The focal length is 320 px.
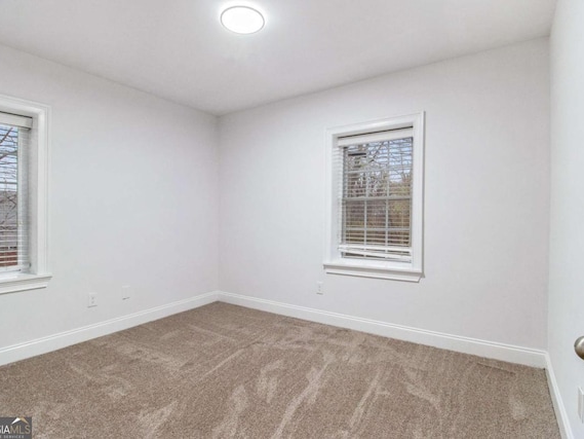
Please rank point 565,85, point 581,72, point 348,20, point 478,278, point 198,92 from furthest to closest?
1. point 198,92
2. point 478,278
3. point 348,20
4. point 565,85
5. point 581,72

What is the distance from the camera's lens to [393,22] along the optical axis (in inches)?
90.7

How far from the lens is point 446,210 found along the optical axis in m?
2.87

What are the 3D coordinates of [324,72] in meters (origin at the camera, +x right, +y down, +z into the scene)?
(0.32, -1.42, 3.12)

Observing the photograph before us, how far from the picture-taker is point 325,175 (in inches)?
140

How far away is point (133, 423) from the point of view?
6.15ft

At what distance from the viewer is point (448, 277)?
287 centimetres

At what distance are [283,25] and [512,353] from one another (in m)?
3.10

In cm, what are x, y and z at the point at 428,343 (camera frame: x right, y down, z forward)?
(125, 114, 294)

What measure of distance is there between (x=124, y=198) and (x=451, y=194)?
3252 millimetres

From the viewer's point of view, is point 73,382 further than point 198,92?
No

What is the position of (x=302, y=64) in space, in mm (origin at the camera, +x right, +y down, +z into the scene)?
(96, -1420, 2950)

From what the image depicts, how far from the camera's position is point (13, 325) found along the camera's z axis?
2694mm

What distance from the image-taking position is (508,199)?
8.52 feet

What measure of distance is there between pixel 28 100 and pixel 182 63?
1321 mm

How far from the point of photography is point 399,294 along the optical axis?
311 cm

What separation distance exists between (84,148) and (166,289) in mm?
1772

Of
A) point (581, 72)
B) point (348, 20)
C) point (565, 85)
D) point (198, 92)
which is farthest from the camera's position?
point (198, 92)

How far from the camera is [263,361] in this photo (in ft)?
8.72

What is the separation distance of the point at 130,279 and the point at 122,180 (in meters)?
1.07

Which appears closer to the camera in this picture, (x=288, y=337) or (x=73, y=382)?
(x=73, y=382)

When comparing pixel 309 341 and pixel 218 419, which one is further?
pixel 309 341

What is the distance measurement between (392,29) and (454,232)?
5.70 feet
